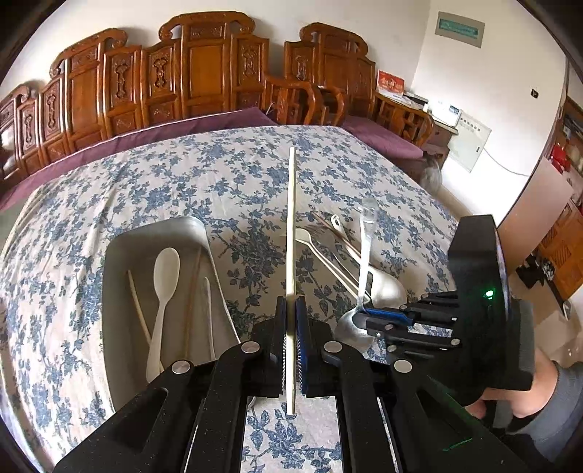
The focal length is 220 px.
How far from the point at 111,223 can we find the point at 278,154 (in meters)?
0.376

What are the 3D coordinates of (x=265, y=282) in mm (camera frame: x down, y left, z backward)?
(41, 30, -258)

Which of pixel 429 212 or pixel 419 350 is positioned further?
pixel 429 212

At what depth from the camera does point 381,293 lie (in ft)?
0.795

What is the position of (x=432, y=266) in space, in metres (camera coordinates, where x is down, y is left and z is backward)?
(0.031, -0.233, -0.316)

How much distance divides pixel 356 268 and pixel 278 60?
4.381 ft

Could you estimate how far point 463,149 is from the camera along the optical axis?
48.74 inches

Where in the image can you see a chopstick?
[291, 233]

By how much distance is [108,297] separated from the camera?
0.528ft

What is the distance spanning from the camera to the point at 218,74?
876mm

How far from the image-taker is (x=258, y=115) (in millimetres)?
988

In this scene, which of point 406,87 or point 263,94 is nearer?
point 263,94

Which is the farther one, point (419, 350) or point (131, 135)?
point (131, 135)

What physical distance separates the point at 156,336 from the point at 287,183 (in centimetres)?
32.8

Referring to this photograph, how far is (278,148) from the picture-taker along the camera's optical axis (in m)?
0.503

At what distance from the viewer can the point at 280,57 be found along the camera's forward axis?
973mm

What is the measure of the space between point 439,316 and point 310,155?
1.454 feet

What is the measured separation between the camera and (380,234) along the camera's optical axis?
34.7 centimetres
